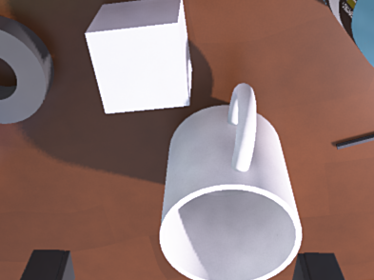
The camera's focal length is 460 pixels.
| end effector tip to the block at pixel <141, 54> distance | 134 mm |
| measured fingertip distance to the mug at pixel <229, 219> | 195 mm |
